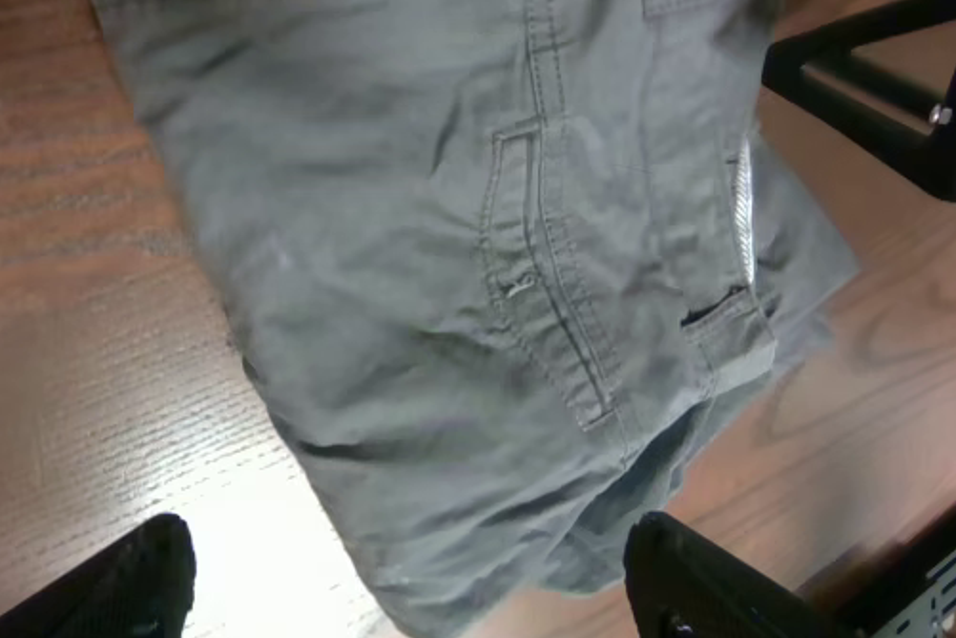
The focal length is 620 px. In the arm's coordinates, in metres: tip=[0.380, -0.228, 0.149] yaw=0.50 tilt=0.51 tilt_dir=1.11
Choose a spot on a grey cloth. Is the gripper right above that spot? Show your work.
Grey cloth: at (449, 144)
Spot straight below the gripper: (239, 352)
Offset right in the image ≈ 0.079 m
Offset up in the image ≈ 0.079 m
Image right, in the arm's axes = (cos(yaw), sin(yaw)) = (cos(0.50), sin(0.50)) = (0.878, 0.479)
Image up, in the arm's axes = (-sin(yaw), cos(yaw)) = (-0.479, 0.878)
Move = offset right × image right + offset up × image up = 0.079 × (0.878, 0.479) + 0.079 × (-0.479, 0.878) = (0.032, 0.107) m
Target = tip + move = (0.380, -0.228) + (0.032, 0.107) = (0.412, -0.121) m
Distance to move = √(0.032² + 0.107²) = 0.112 m
Lined up (within 0.02 m)? 0.112 ≥ 0.02, so no
